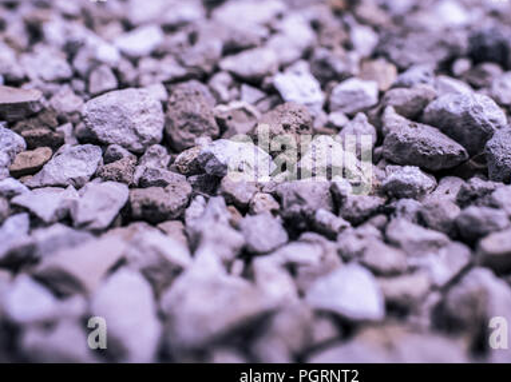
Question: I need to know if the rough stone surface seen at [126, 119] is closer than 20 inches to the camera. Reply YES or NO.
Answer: YES.

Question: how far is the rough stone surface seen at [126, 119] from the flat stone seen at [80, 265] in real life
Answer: 2.5 inches.

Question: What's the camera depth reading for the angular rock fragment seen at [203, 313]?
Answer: 5.6 inches.

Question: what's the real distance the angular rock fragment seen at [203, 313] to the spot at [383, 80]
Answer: 4.6 inches.

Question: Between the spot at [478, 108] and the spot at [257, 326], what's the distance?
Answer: 3.8 inches.

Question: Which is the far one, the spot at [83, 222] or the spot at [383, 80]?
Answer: The spot at [383, 80].

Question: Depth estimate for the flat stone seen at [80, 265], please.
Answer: 5.8 inches.

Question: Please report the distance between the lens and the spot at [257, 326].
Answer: 5.7 inches.

